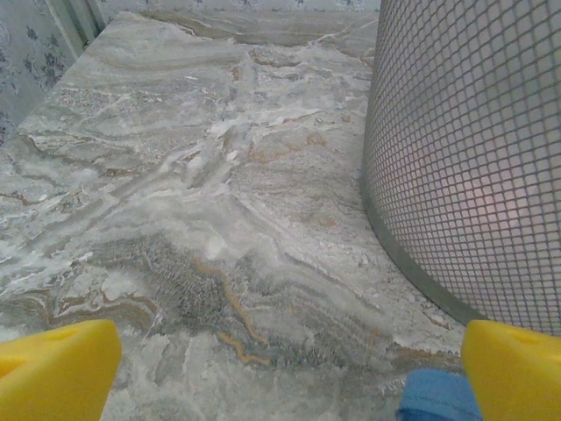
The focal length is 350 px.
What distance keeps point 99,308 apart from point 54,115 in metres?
0.191

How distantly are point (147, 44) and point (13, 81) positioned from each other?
0.131 meters

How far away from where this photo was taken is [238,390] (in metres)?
0.148

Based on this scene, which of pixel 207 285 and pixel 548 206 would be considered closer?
pixel 548 206

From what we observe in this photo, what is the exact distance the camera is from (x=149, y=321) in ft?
0.553

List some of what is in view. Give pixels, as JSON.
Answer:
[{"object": "bin", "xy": [473, 158]}]

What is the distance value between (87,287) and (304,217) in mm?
125

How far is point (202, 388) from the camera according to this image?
14.9 centimetres

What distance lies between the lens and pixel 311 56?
323 mm

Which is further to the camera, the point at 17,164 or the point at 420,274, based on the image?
the point at 17,164

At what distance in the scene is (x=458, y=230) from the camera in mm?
130

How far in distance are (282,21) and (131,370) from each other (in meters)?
0.360

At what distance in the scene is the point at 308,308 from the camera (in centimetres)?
17.0

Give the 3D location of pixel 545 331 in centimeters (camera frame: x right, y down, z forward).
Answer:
(9.9, 4.6, 12.9)

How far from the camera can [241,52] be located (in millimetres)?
333

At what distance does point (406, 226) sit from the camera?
6.36 inches

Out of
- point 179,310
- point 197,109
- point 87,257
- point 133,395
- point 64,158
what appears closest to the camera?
point 133,395

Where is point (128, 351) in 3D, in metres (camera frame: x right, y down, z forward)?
(-0.073, 0.066, 0.160)
